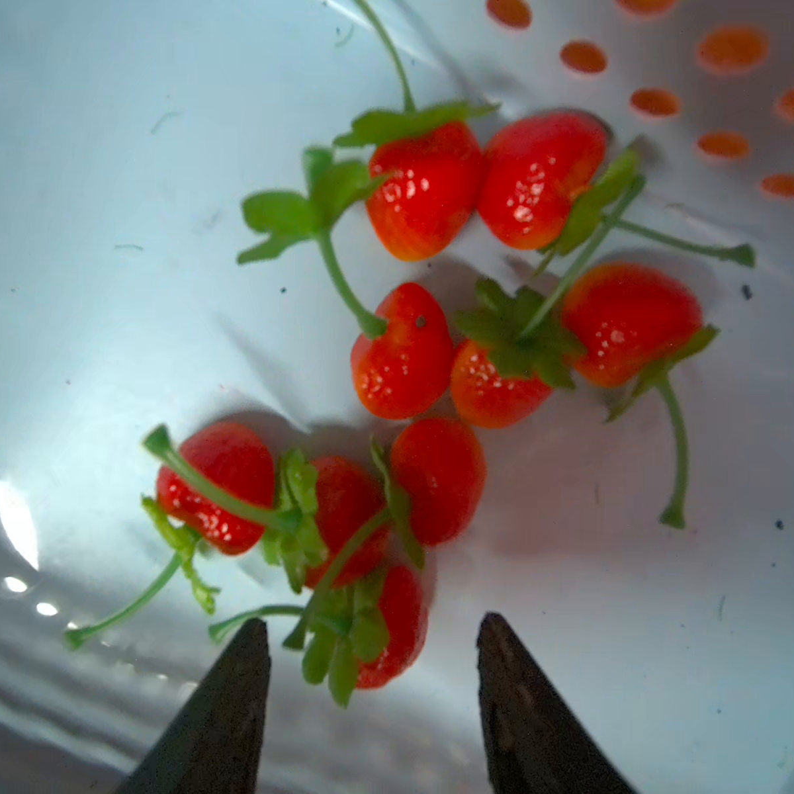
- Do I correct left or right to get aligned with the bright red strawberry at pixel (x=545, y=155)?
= right
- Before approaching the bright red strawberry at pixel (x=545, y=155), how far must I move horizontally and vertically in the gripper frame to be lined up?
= 0.031 metres right, then 0.087 metres up
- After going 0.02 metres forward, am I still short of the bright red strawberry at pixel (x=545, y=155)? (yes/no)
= yes
